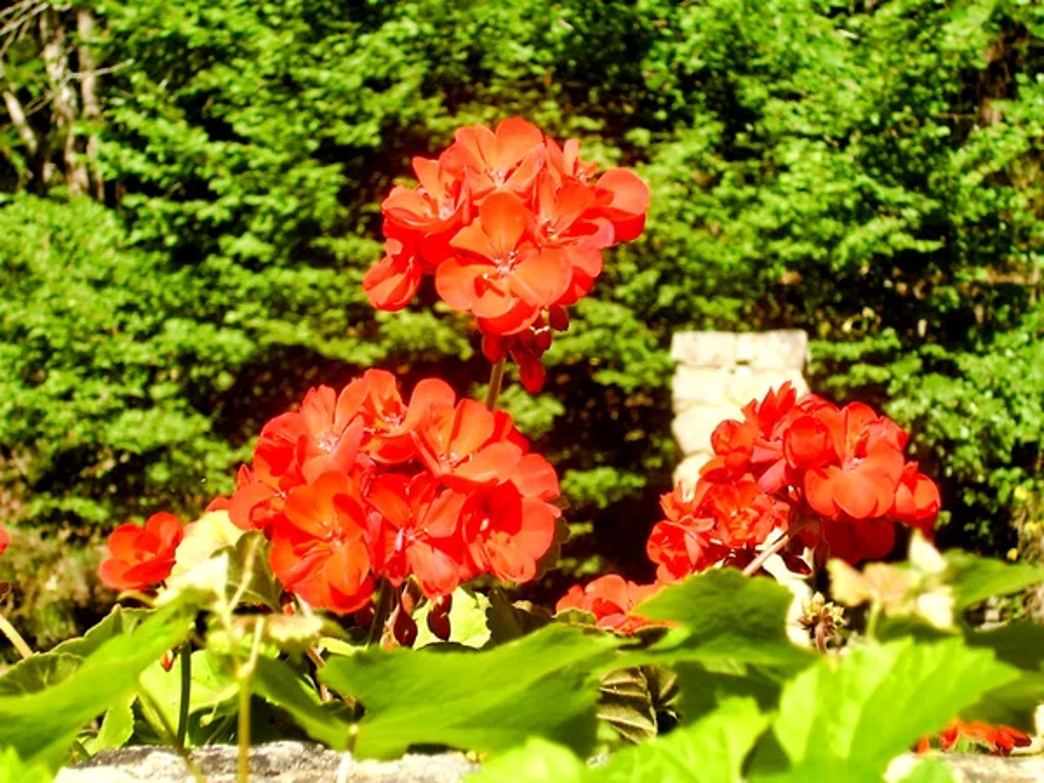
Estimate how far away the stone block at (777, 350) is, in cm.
566.8
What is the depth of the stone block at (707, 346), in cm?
570.7
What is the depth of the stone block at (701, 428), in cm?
582.0
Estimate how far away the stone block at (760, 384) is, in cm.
570.7
